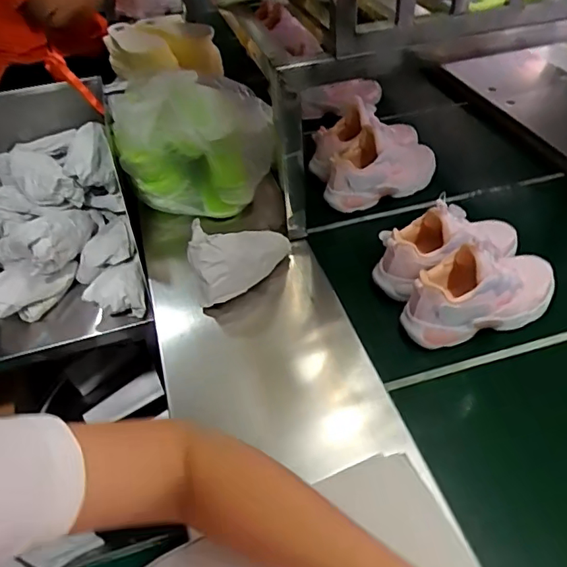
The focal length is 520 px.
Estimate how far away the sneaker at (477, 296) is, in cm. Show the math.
Edge pixels: (400, 316), (554, 274)
Physical size across the line of sight ≈ 20.2 cm
Size in pixels = √((554 − 400)² + (316 − 274)²) = 160 px
Depth = focal length × physical size / size in pixels = 520 × 20.2 / 160 = 65.7 cm
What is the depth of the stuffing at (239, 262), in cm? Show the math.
Edge pixels: (187, 250), (291, 250)
Physical size across the line of sight ≈ 13.9 cm
Size in pixels = 291 − 187 = 104 px
Depth = focal length × physical size / size in pixels = 520 × 13.9 / 104 = 69.5 cm
